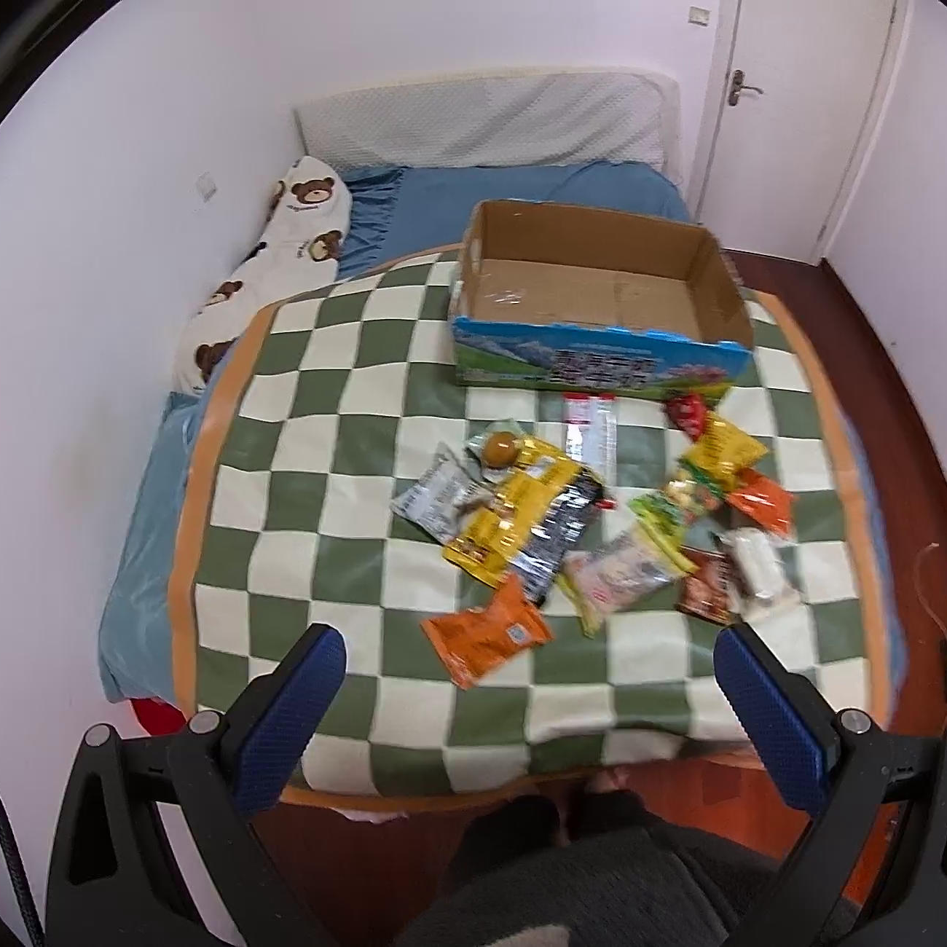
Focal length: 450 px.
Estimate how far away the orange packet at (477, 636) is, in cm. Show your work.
True span ≈ 10.4 cm
Endpoints: (439, 659), (532, 604)
Span in pixels = sqrt((532 - 439)^2 + (659 - 604)^2) = 108 px
Depth = focal length * true span / span in pixels = 450 * 10.4 / 108 = 43.3 cm
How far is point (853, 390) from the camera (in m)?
1.594
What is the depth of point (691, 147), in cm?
144.5
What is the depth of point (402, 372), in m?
0.527
